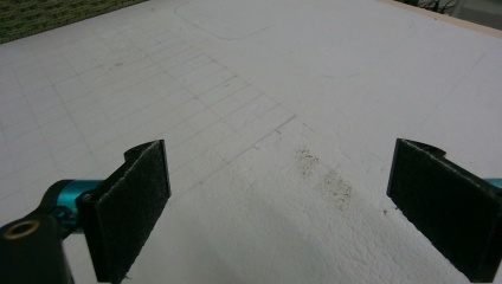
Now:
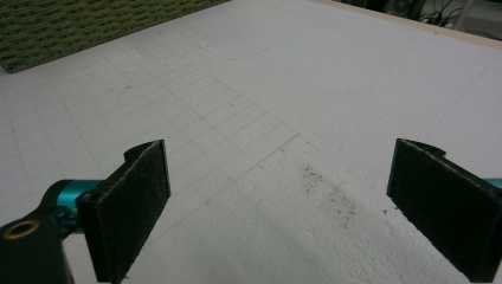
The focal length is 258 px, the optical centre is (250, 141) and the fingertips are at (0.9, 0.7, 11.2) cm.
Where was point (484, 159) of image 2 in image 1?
[482, 147]
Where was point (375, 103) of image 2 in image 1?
[373, 87]
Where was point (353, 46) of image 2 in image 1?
[352, 29]
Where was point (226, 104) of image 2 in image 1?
[221, 84]
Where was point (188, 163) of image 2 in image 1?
[182, 143]
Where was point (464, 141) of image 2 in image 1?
[461, 128]
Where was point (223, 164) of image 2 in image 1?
[218, 144]
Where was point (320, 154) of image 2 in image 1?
[316, 136]
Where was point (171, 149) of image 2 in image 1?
[164, 128]
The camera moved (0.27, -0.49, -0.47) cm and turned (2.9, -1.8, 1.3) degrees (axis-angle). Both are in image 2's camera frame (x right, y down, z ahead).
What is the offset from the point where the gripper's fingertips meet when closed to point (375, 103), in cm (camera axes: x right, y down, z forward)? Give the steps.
Match in image 1: (373, 87)
Lens distortion: small
Corrected for the turn = (373, 87) rotated by (-2.9, 1.8, -1.3) degrees = (381, 97)
Disparity in x = 381 - 375 = 6 px, too small to triangulate
Depth ≈ 23.8 cm
Right of the camera = (x - centre x) × depth / focal length = (375 - 250) × 23.8 / 258 = 11.5 cm
Down from the camera = (y - centre y) × depth / focal length = (103 - 141) × 23.8 / 258 = -3.5 cm
From the fingertips = (right, down, depth) - fingertips = (11.5, -3.5, 23.8) - (0.9, 0.7, 11.2) = (10.6, -4.2, 12.6) cm
Would the fingertips close on that exact spot? no
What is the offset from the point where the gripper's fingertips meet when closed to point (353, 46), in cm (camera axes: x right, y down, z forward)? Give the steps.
Match in image 1: (352, 29)
Lens distortion: small
Corrected for the turn = (352, 29) rotated by (-2.9, 1.8, -1.3) degrees = (357, 41)
Disparity in y = 41 - 46 = -5 px, too small to triangulate
Depth ≈ 31.5 cm
Right of the camera = (x - centre x) × depth / focal length = (353 - 250) × 31.5 / 258 = 12.6 cm
Down from the camera = (y - centre y) × depth / focal length = (46 - 141) × 31.5 / 258 = -11.6 cm
From the fingertips = (right, down, depth) - fingertips = (12.6, -11.6, 31.5) - (0.9, 0.7, 11.2) = (11.7, -12.3, 20.3) cm
Would the fingertips close on that exact spot? no
